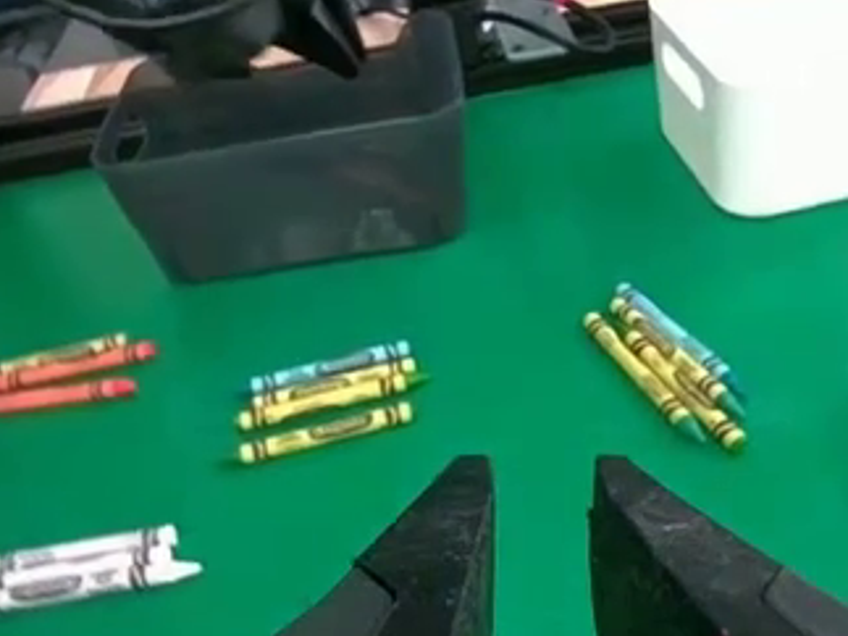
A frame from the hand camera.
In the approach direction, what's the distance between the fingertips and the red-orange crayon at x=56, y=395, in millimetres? Around 297 mm to go.
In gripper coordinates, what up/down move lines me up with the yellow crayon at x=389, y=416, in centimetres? In the gripper's frame, the vertical correction needed to align with the yellow crayon at x=389, y=416 is 10.1 cm down.
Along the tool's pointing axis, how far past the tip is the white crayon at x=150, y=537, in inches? The white crayon at x=150, y=537: 8.2 in.
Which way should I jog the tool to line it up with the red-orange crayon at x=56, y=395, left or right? My answer: left.
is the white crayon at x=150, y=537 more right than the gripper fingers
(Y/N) N
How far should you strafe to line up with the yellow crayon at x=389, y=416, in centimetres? 4.8 cm left.
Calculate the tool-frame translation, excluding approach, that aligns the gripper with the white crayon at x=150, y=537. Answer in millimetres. In the end effector's frame, pointing the fingers straight at the white crayon at x=150, y=537 calls for a shift of 143 mm left and 133 mm down.
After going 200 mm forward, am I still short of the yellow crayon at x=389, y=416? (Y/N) Y
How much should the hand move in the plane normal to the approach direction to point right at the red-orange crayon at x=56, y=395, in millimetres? It's 219 mm left and 108 mm down in the gripper's frame.
